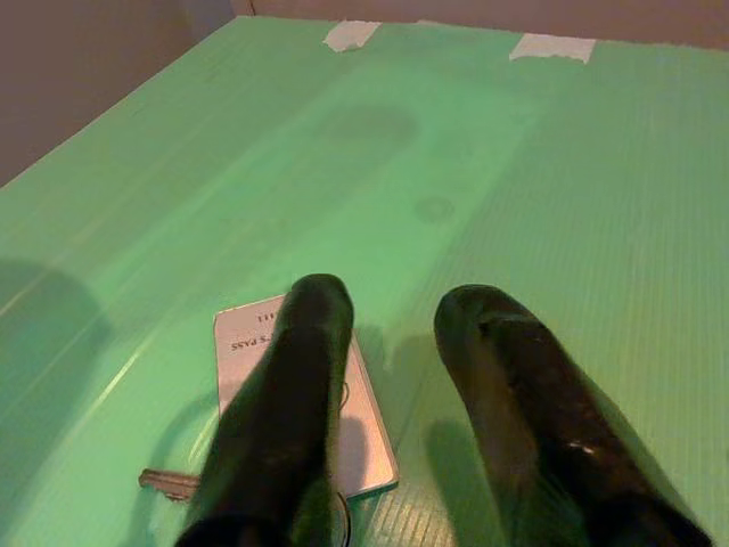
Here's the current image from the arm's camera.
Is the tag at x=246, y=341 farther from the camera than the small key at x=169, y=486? yes
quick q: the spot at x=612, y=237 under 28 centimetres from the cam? yes
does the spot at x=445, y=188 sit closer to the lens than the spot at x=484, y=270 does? no
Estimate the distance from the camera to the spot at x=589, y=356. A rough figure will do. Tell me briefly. Roughly 15 centimetres from the viewpoint.
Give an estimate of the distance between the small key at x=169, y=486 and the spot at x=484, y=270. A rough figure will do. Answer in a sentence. It comes to 13 centimetres.
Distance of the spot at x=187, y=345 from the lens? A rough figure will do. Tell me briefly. Roughly 17 centimetres from the viewpoint.
